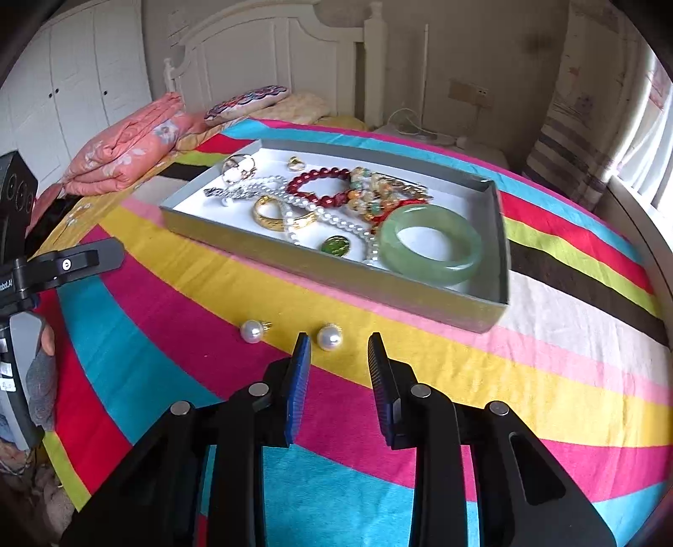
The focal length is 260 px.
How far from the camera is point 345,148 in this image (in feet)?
0.861

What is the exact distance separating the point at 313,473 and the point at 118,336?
16.6cm

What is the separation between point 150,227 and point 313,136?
0.282m

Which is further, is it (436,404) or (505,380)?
(505,380)

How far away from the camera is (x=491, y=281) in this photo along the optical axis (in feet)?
0.484

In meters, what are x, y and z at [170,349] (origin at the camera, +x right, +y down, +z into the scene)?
(-0.107, 0.045, 0.136)

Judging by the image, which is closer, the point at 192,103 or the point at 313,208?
the point at 313,208

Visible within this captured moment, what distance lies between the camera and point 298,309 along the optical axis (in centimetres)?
15.7

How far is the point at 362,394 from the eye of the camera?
12.2cm

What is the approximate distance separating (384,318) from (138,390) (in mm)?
163

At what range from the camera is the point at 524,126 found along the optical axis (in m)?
0.660

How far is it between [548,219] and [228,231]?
33.8 cm

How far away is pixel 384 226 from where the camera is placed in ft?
0.587

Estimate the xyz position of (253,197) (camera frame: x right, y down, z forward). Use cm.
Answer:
(-8.5, -8.0, 24.0)

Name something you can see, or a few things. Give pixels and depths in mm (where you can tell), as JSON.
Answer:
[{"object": "shallow grey tray", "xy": [337, 276], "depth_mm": 154}, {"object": "gold bangle", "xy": [278, 217]}, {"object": "small green pendant", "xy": [336, 245], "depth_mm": 180}, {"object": "wide green jade bangle", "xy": [430, 244]}, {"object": "brightly striped bedspread", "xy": [423, 375]}, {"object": "dark red bead bracelet", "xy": [322, 187]}]

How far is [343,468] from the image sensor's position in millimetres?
96

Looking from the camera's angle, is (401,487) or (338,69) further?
(338,69)

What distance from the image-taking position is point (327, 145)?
0.269m
